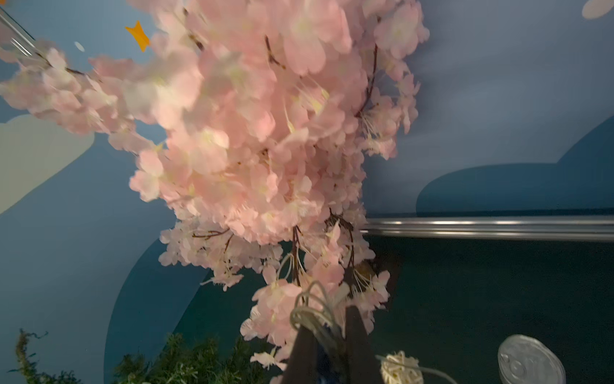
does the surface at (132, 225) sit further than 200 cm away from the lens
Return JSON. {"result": false}
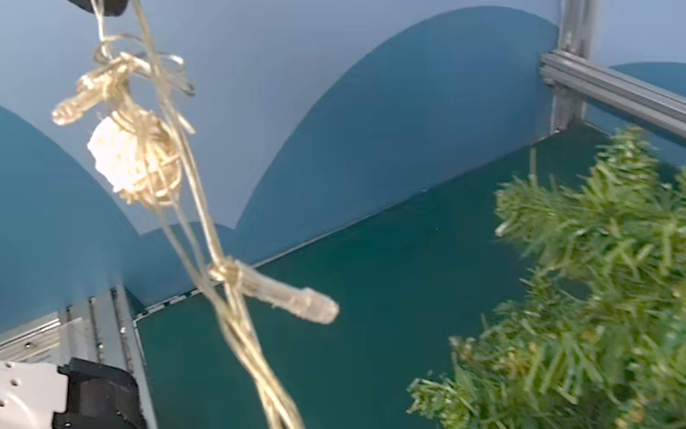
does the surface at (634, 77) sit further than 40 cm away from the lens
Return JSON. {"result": true}
